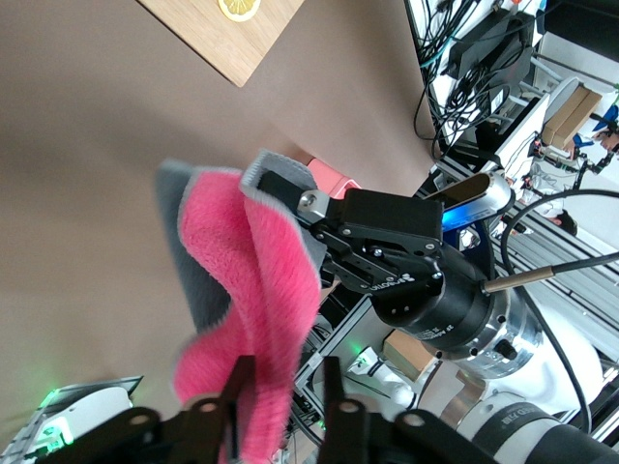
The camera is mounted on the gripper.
How far does the hand need to go straight ahead to be even with the pink cloth at [241, 281]?
[A] 0.02 m
[B] 0.01 m
[A] 0.02 m
You're trying to reach the pink cloth at [241, 281]. Move left or right?
[A] right
[B] left
[B] left
Where does the pink cloth at [241, 281] lie vertically with respect to the gripper's line of approach, according to the wrist camera?
[A] down 0.04 m
[B] up 0.04 m
[B] up 0.04 m
